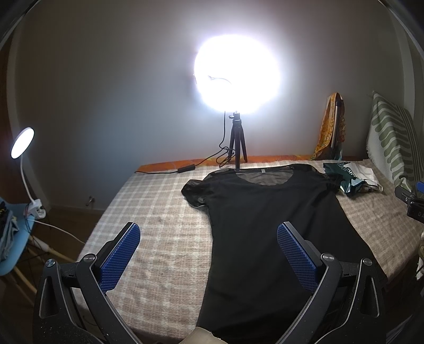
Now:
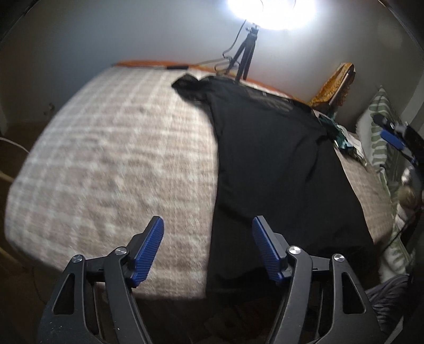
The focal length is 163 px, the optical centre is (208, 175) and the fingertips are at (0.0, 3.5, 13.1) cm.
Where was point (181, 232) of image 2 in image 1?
[184, 303]
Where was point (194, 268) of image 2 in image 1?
[191, 323]
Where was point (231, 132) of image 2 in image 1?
[223, 230]
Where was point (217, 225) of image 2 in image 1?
[206, 299]
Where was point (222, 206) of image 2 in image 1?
[210, 287]
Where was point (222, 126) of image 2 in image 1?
[216, 226]
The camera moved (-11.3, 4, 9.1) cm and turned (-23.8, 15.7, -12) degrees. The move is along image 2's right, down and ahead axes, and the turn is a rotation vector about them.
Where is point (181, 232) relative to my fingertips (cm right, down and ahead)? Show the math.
In image 1: (184, 303)
Lens distortion: too large to triangulate
Depth ≈ 16.4 cm
Right of the camera ≈ -2.9 cm
Down from the camera ≈ 6.1 cm
From the fingertips = (right, down, depth) − fingertips = (-2.9, 6.1, 16.4) − (0.0, 3.5, 13.1) = (-2.9, 2.6, 3.3) cm
Would the fingertips close on that exact spot? no
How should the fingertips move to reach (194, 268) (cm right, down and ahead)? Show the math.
In image 1: (191, 323)
Lens distortion: too large to triangulate
Depth ≈ 14.3 cm
Right of the camera ≈ -1.4 cm
Down from the camera ≈ 9.3 cm
From the fingertips = (right, down, depth) − fingertips = (-1.4, 9.3, 14.3) − (0.0, 3.5, 13.1) = (-1.4, 5.8, 1.2) cm
Would the fingertips close on that exact spot? no
